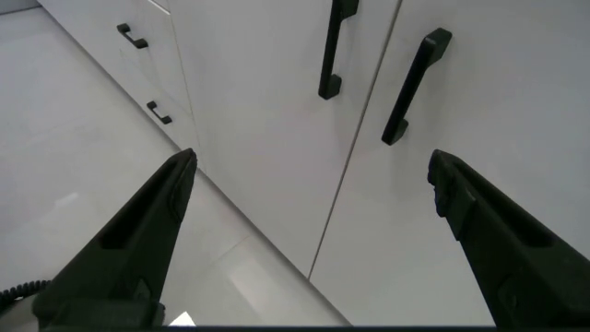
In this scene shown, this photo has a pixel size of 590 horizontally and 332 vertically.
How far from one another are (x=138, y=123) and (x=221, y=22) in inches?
31.47

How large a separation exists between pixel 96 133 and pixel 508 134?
1.166 meters

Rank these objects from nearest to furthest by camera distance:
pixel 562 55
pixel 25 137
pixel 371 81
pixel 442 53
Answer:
pixel 562 55
pixel 442 53
pixel 371 81
pixel 25 137

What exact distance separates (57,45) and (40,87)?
27.9 centimetres

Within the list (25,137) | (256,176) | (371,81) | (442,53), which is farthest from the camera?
(25,137)

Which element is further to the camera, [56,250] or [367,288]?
[56,250]

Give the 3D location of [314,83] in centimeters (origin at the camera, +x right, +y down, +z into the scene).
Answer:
(2.4, -8.8, 32.6)

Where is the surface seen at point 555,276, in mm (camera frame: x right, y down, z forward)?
(57, 24, 65)

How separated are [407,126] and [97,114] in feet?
3.783

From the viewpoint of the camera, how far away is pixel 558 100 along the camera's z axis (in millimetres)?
175

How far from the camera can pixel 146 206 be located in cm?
9.0

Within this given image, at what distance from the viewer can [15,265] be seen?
0.754m

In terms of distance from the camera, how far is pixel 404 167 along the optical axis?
288mm

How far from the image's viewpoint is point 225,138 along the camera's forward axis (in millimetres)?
594

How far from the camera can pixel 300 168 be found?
0.435 m

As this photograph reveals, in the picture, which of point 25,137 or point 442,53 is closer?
point 442,53

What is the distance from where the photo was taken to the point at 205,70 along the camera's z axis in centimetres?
51.2

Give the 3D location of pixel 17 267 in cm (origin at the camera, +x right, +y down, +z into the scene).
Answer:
(-68.9, 25.9, 75.0)

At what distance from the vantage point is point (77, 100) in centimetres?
111.9

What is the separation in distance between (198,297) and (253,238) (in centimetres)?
19.7

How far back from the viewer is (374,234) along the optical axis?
0.378 meters

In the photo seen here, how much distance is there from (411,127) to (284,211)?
337 mm

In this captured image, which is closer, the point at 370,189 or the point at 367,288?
the point at 370,189
